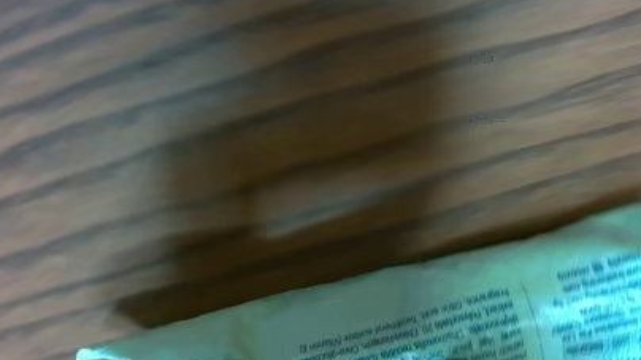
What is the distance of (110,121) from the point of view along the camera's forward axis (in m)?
0.103

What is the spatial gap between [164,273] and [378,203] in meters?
0.048

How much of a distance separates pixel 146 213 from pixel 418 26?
2.58 inches

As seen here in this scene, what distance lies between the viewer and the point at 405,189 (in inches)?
4.17

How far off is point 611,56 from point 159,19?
0.086 m

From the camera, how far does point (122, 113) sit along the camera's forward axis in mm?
103

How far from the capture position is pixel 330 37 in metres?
0.098

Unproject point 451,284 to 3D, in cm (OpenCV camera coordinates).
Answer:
(2.5, 2.0, 9.7)

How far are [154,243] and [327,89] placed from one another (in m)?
0.048

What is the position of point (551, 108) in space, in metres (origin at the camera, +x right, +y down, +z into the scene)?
(0.047, -0.014, 0.101)

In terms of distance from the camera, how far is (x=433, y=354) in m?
0.094

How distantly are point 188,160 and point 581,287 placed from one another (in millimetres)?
79

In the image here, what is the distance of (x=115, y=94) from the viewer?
10.2 centimetres

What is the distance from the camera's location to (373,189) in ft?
0.348

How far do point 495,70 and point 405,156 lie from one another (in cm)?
2.4

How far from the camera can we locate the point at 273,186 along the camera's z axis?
10.6cm

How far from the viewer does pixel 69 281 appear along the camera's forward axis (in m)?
0.113

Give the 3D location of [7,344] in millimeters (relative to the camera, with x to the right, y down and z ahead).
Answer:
(-69, 37, 118)
